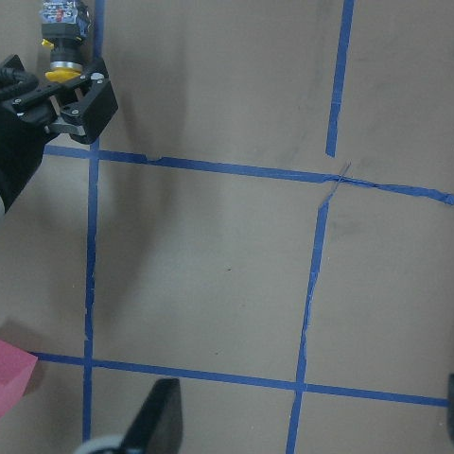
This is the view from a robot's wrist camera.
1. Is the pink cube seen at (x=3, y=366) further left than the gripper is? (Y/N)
Y
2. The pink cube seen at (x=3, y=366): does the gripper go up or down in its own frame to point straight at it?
Down.
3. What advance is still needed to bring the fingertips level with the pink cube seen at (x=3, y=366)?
Roughly 29.1 cm.
